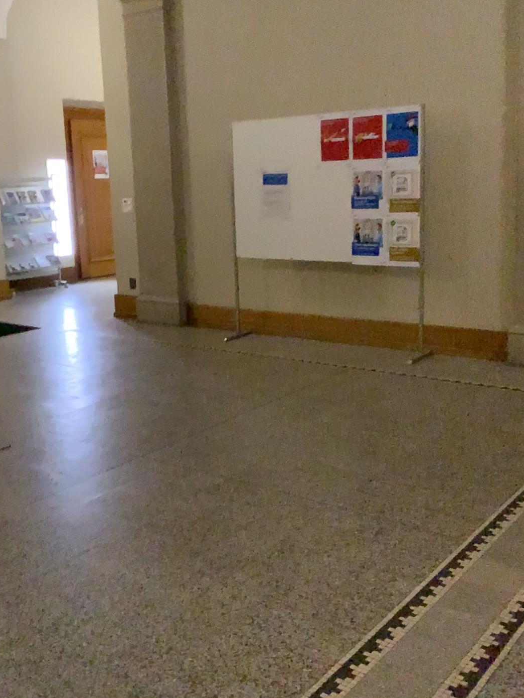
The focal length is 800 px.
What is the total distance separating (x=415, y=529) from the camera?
332 cm

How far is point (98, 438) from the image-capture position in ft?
14.9

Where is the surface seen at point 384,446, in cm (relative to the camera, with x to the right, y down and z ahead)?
(65, 51, 428)

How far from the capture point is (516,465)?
3.94 m

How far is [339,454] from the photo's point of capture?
13.8 ft

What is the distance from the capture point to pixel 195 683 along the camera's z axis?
2380 millimetres

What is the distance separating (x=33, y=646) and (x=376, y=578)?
3.92ft

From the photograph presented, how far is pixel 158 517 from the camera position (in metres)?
3.50

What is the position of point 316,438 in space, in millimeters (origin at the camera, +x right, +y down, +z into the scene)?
(300, 491, 4433)

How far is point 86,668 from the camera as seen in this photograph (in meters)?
2.46

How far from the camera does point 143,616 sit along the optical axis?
8.98ft

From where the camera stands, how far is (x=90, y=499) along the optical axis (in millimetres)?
3714

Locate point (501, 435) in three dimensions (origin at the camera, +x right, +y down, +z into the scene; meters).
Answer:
(1.28, 0.46, 4.34)
